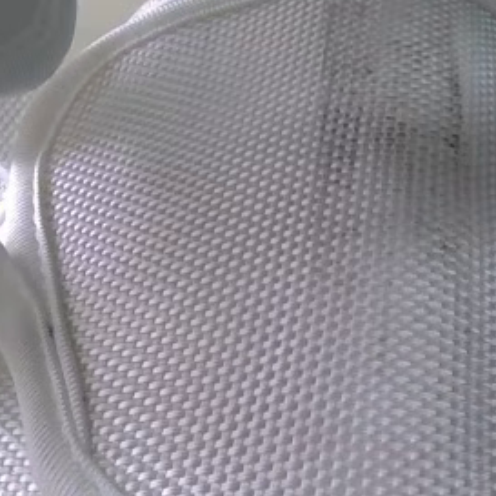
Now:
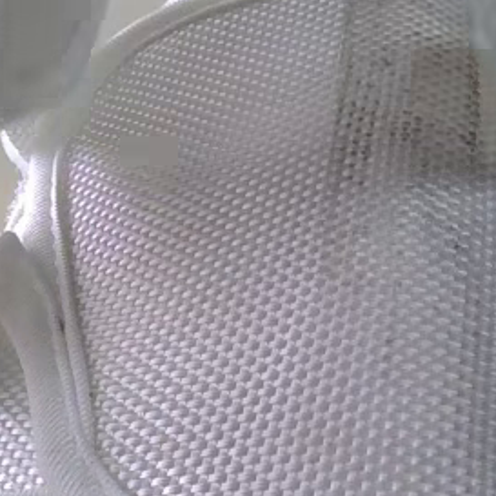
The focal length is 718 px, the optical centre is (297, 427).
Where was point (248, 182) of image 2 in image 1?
[235, 186]
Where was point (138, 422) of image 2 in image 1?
[134, 424]
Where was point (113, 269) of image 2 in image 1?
[101, 274]
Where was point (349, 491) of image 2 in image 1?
[350, 488]
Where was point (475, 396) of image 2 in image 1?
[469, 392]
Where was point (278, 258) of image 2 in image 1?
[270, 260]
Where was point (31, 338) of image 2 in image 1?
[17, 345]
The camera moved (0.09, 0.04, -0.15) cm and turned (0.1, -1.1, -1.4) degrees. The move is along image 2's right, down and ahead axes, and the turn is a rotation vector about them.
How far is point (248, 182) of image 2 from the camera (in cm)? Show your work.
Match in image 1: (235, 186)
Lens distortion: small
Corrected for the turn = (235, 186) rotated by (-0.1, 1.1, 1.4) degrees = (255, 186)
Parallax in x = 255 − 248 = 7 px, too small to triangulate
Estimated depth ≈ 8.9 cm
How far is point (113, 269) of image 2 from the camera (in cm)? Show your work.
Match in image 1: (101, 274)
Lens distortion: small
Corrected for the turn = (101, 274) rotated by (-0.1, 1.1, 1.4) degrees = (120, 272)
Parallax in x = 120 − 113 = 7 px, too small to triangulate
Estimated depth ≈ 8.8 cm
